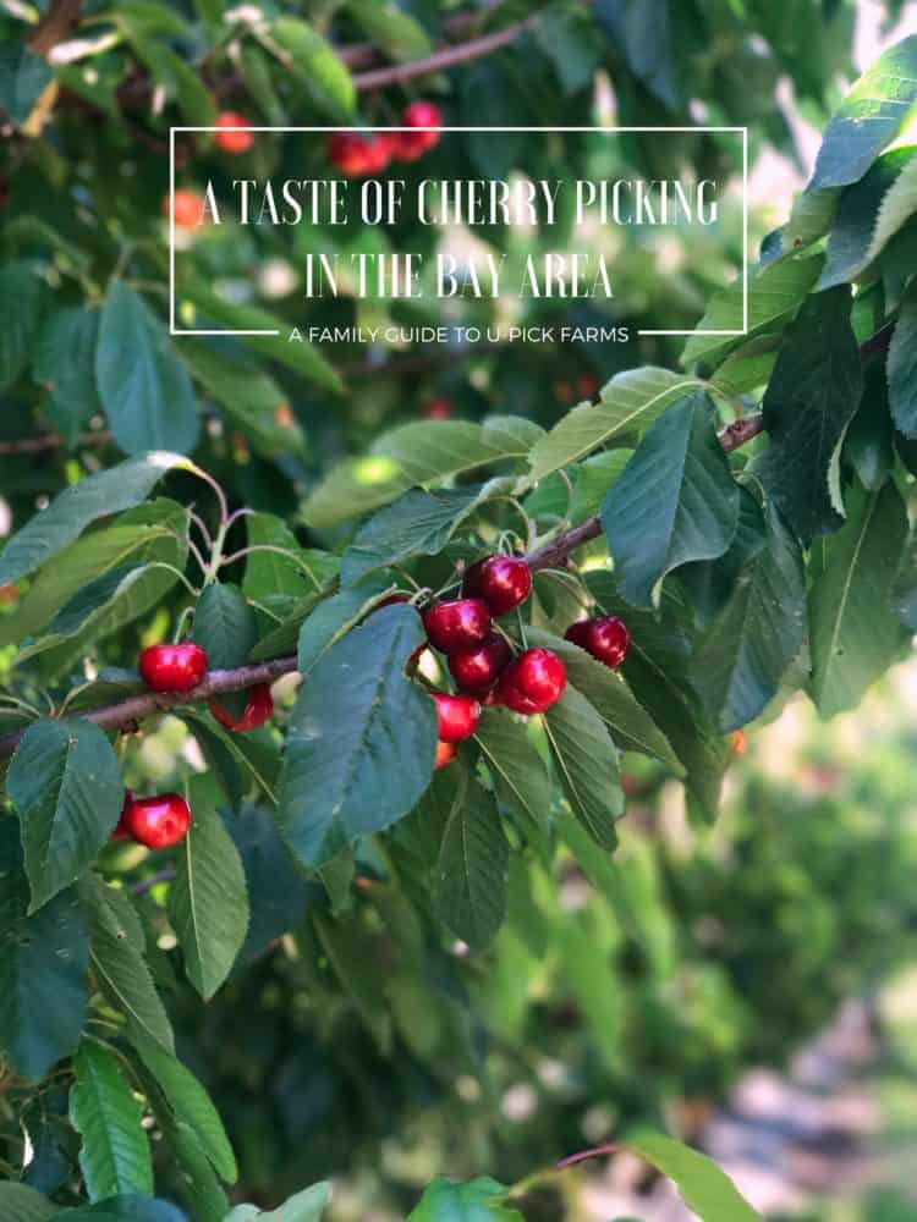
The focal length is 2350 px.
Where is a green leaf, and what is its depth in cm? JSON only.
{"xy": [357, 739], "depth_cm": 80.9}
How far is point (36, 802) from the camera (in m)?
0.840
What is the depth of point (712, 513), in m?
0.819
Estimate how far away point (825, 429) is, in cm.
84.5
